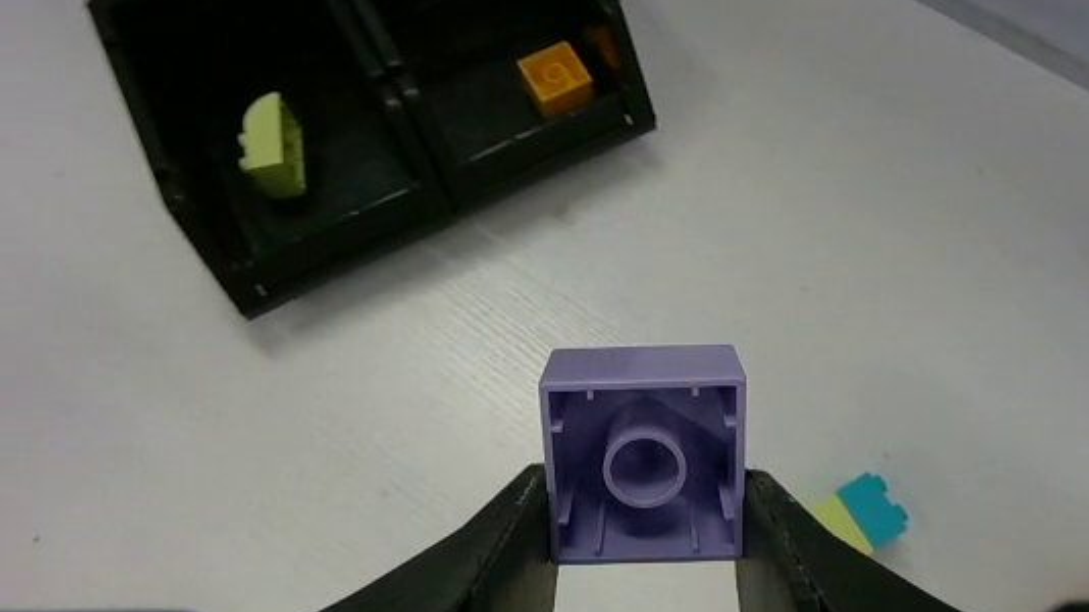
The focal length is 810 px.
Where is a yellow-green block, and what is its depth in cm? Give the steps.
Pixel: (837, 506)
Endpoints: (822, 503), (872, 553)
Apparent size = √((872 − 822)² + (553 − 503)²) = 71 px
Real size ≈ 3.1 cm
Distance = focal length × real size ÷ apparent size = 810 × 3.1 ÷ 71 = 35.4 cm
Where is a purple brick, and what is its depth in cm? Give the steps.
Pixel: (641, 421)
Endpoints: (642, 347), (646, 559)
Apparent size = √((646 − 642)² + (559 − 347)²) = 212 px
Real size ≈ 3.6 cm
Distance = focal length × real size ÷ apparent size = 810 × 3.6 ÷ 212 = 13.8 cm
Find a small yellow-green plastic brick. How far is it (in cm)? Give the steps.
Pixel: (274, 135)
Endpoints: (272, 92), (272, 196)
Apparent size = 196 − 92 = 104 px
Real size ≈ 5.7 cm
Distance = focal length × real size ÷ apparent size = 810 × 5.7 ÷ 104 = 44.4 cm
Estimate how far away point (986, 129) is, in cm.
47.5
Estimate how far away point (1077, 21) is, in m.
0.485
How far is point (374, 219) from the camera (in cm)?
40.8
